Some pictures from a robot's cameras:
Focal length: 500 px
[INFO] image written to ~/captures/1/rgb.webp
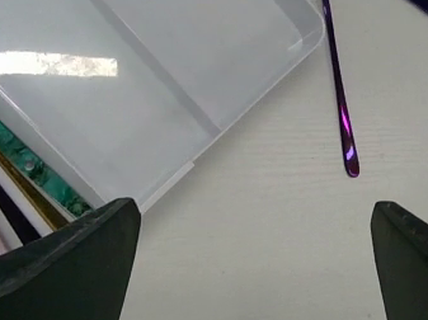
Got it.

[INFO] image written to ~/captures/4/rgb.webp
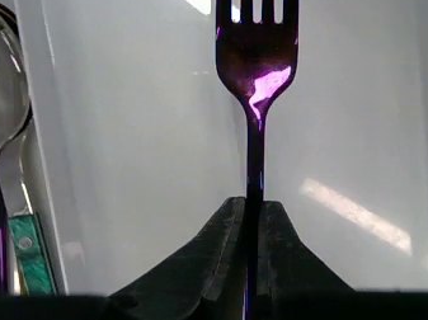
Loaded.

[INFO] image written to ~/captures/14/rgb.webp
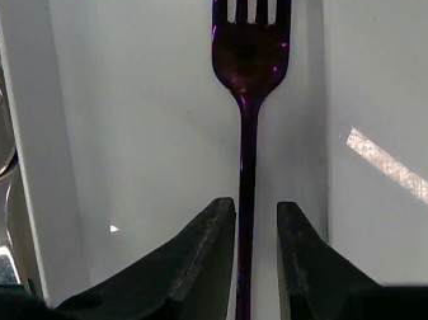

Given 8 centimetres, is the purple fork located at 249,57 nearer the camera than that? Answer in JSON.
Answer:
{"value": false}
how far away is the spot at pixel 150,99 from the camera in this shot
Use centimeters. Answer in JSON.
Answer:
{"value_cm": 15.9}
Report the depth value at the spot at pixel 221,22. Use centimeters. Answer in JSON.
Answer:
{"value_cm": 14.8}
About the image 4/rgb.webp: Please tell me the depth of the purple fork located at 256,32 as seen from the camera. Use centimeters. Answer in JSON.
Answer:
{"value_cm": 14.1}
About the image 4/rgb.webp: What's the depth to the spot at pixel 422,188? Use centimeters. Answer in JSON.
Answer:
{"value_cm": 25.0}
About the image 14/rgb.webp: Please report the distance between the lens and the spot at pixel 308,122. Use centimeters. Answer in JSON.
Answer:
{"value_cm": 15.7}
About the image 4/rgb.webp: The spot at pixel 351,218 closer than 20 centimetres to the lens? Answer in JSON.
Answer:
{"value": false}
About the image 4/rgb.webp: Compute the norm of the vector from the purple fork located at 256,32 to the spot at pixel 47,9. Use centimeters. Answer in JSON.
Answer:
{"value_cm": 13.3}
